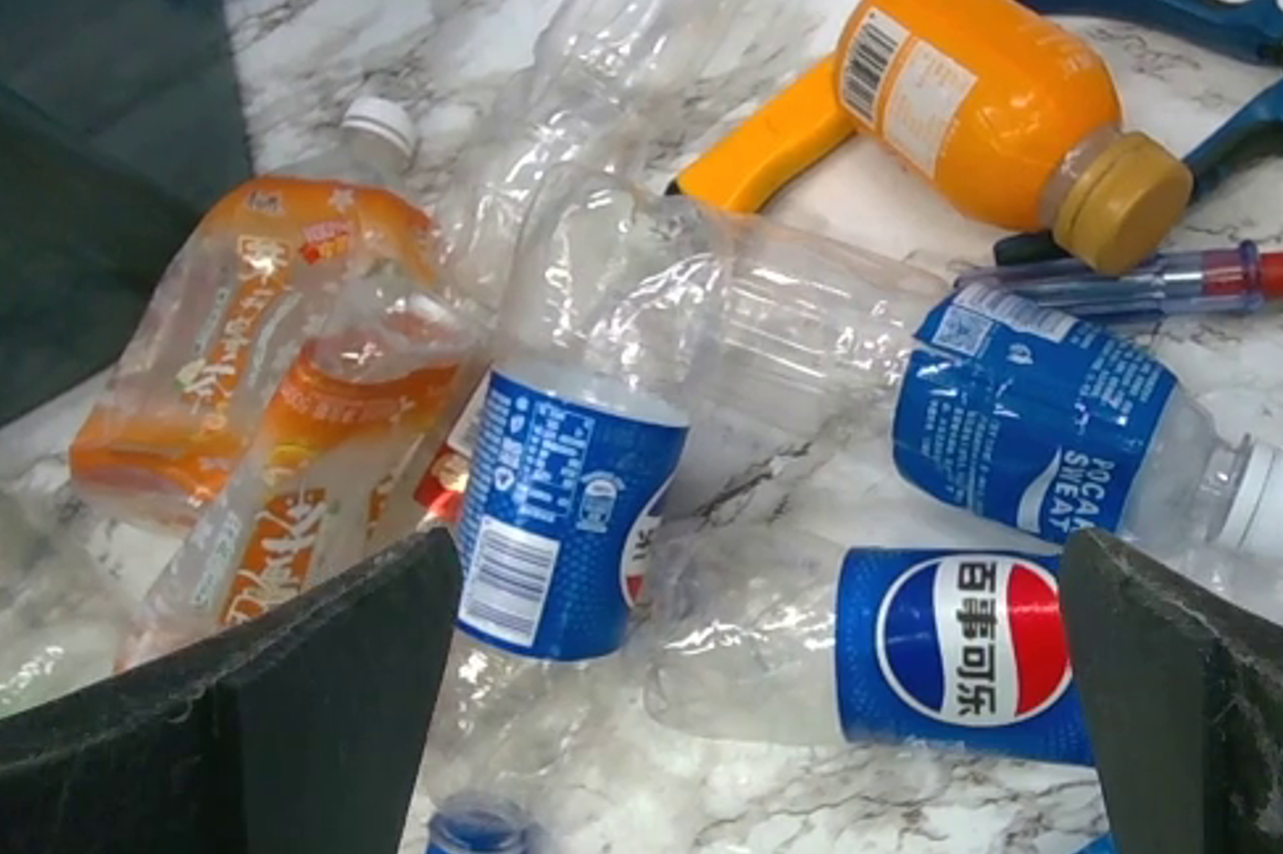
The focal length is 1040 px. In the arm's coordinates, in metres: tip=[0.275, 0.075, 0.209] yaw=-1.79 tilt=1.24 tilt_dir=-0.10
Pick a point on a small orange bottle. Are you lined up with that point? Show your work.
Small orange bottle: pixel (986, 98)
Going straight down, the gripper lands at: (943, 671)
Error right in the image ~ 0.026 m
Error up in the image ~ 0.165 m
Image right, in the arm's axes = (cos(yaw), sin(yaw)) = (cos(-1.79), sin(-1.79)) = (-0.217, -0.976)
Image up, in the arm's axes = (-sin(yaw), cos(yaw)) = (0.976, -0.217)
Move = error right * image right + error up * image up = 0.026 * (-0.217, -0.976) + 0.165 * (0.976, -0.217) = (0.155, -0.061) m
Goal = tip + move = (0.275, 0.075) + (0.155, -0.061) = (0.430, 0.014) m
Distance to move = sqrt(0.155**2 + (-0.061)**2) = 0.167 m
Lined up (within 0.02 m)? 0.167 >= 0.02, so no
